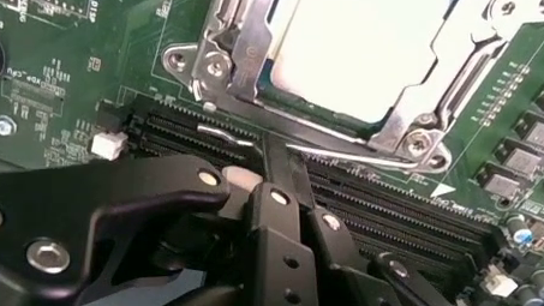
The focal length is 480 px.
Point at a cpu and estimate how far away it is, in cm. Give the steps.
Pixel: (370, 27)
Edge pixels: (294, 8), (431, 65)
Size in the image = sqrt((431 - 294)**2 + (65 - 8)**2) = 148 px
Actual size ~ 4.4 cm
Depth = focal length * actual size / size in the image = 480 * 4.4 / 148 = 14.3 cm
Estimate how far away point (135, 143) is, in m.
0.161
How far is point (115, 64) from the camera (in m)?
0.157
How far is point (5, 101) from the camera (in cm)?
16.8
